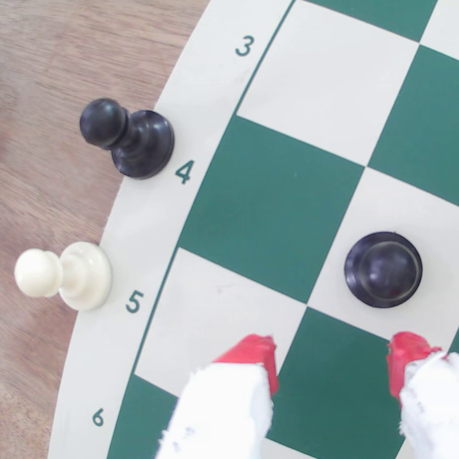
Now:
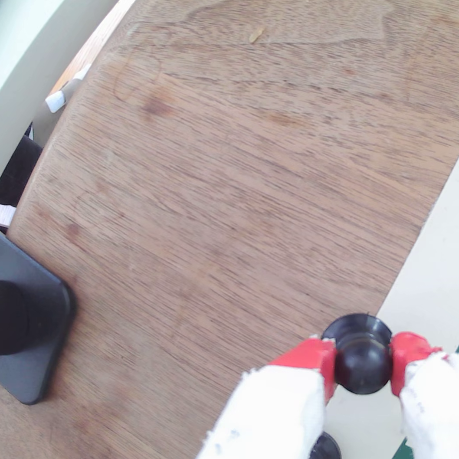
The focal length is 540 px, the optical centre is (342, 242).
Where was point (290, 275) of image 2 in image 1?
out of view
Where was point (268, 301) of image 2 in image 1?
[121, 19]
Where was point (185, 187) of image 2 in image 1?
out of view
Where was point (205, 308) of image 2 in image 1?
[73, 40]
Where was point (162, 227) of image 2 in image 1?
out of view
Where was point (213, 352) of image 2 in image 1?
[75, 71]
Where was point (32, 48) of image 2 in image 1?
out of view
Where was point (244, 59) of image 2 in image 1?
out of view
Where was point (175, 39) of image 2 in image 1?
out of view
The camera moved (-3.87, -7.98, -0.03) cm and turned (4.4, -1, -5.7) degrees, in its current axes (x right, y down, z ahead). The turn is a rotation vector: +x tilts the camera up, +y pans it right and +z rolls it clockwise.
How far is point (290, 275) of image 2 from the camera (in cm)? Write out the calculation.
Match in image 1: out of view, so can't triangulate
Estimated depth ≈ 14.4 cm
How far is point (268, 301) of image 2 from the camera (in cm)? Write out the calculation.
Match in image 1: (121, 19)
Lens distortion: too large to triangulate
Estimated depth ≈ 14.3 cm
